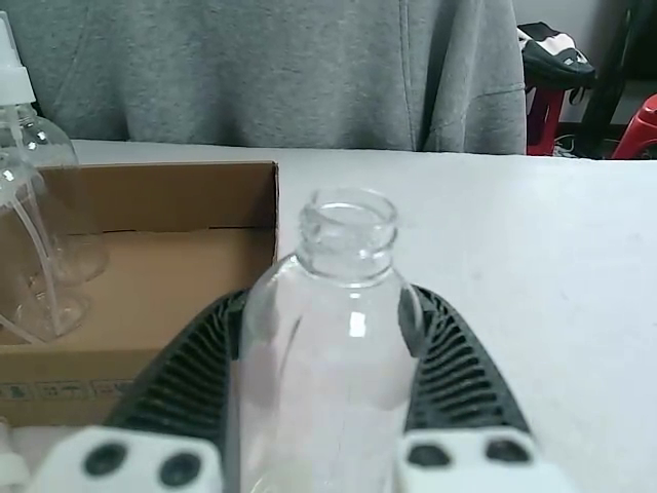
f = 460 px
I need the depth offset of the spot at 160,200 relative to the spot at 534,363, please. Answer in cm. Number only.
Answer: 8.3
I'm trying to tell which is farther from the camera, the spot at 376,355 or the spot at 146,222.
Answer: spot at 146,222
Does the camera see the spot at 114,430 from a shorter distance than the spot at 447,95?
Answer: yep
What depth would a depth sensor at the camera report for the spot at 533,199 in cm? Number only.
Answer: 48.8
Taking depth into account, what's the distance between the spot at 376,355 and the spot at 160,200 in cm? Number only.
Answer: 31.9
